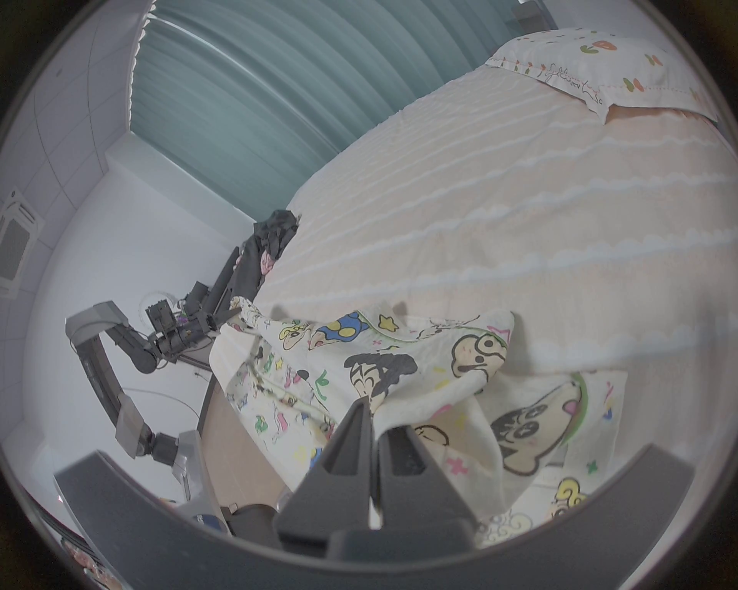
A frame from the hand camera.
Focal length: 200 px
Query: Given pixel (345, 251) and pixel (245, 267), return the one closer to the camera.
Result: Pixel (345, 251).
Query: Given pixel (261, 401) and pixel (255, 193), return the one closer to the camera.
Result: Pixel (261, 401).
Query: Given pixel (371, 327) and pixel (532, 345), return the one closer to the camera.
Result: Pixel (532, 345).
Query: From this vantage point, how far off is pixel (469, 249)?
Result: 18.4 cm.
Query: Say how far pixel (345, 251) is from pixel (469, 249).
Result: 23.1 cm.
